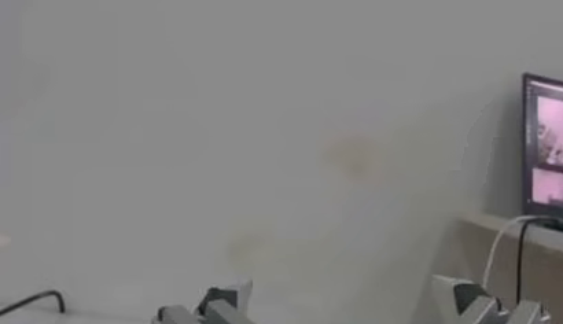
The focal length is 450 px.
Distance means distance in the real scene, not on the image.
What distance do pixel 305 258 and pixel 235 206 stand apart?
5.68 inches

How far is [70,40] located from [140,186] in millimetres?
252

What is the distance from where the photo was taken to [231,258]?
74.4 cm

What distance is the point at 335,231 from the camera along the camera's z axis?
0.751 metres

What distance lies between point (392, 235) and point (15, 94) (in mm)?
641

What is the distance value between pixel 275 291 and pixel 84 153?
1.234 ft

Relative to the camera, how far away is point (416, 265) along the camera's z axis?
75.4cm

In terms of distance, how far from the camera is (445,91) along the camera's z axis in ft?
2.508

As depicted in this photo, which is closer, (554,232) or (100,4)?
(554,232)

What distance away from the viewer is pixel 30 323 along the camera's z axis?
0.661 meters

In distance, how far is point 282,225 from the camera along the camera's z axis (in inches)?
29.46

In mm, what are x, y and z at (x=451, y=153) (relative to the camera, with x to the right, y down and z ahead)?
(294, -16, 761)

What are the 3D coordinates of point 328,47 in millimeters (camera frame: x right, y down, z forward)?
(81, -190, 760)

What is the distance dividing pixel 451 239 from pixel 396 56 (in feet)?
1.074

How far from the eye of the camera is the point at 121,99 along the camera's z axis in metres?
0.747

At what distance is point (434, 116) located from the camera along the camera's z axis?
0.762m

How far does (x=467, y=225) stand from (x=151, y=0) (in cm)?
62.6

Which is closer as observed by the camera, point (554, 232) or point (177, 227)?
point (554, 232)

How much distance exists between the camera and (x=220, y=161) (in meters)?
0.748

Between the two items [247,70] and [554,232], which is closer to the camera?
[554,232]

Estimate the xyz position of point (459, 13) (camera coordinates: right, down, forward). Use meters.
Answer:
(0.309, -0.258, 0.770)
